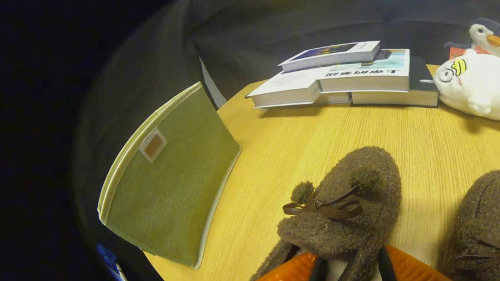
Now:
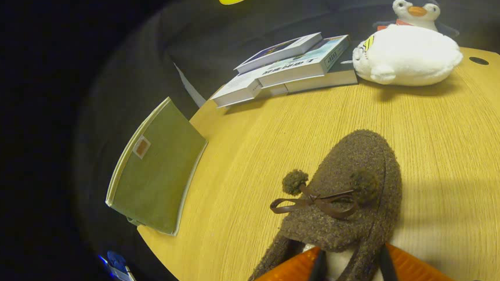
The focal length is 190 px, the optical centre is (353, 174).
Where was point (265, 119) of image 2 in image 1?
[331, 132]
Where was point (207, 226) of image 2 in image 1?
[251, 266]
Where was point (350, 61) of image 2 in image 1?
[429, 80]
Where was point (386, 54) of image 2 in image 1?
[487, 86]
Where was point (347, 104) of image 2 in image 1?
[435, 130]
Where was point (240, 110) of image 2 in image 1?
[284, 114]
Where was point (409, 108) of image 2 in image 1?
[498, 143]
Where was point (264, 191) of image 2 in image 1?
hidden
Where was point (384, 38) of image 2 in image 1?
[476, 65]
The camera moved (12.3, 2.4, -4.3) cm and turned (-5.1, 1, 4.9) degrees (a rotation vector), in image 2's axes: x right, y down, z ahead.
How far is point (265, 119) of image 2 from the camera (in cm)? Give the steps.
Match in image 1: (331, 132)
Lens distortion: too large to triangulate
Depth ≈ 33.0 cm
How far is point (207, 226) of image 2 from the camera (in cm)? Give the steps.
Match in image 1: (251, 266)
Lens distortion: too large to triangulate
Depth ≈ 23.0 cm
